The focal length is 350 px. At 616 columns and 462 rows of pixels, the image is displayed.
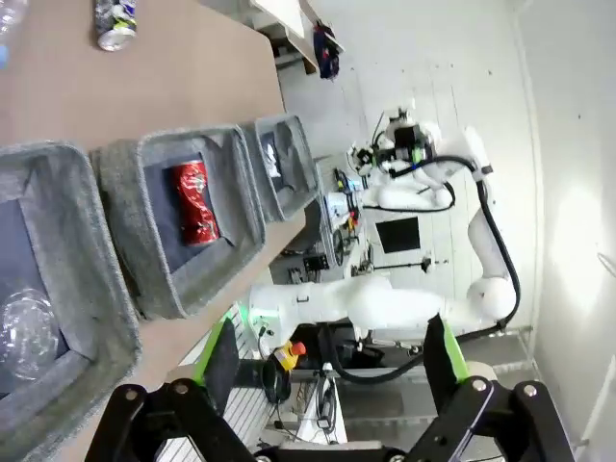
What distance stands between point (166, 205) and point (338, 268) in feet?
5.471

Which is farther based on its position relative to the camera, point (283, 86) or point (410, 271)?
point (410, 271)

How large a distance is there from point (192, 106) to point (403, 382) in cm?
362.6

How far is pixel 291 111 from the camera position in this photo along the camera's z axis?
351.8 centimetres

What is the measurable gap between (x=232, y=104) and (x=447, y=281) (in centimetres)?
355.1

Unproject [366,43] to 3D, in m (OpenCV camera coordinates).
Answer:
(0.536, -1.909, 3.072)

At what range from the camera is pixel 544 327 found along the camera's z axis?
318.0 centimetres

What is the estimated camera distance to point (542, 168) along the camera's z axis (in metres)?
2.966

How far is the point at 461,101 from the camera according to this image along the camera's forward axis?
3.036 metres

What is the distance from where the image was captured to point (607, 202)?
6.104ft

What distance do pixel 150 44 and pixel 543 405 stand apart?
1.970 feet

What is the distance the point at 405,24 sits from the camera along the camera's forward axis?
289.1 centimetres

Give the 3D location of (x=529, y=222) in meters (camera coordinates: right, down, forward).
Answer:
(2.329, -0.149, 3.239)

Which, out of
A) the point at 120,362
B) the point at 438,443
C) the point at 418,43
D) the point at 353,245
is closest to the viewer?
the point at 438,443

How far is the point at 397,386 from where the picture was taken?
135.18 inches

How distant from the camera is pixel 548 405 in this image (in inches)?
3.12

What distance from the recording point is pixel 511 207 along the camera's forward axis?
10.644ft

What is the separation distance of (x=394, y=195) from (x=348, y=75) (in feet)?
6.234

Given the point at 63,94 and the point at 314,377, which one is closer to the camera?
the point at 63,94

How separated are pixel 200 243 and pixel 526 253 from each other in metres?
3.818

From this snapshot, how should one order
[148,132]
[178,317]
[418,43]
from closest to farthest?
[178,317], [148,132], [418,43]

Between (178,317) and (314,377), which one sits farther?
(314,377)

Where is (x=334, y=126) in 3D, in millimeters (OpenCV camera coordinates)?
(231, -1134, 3476)
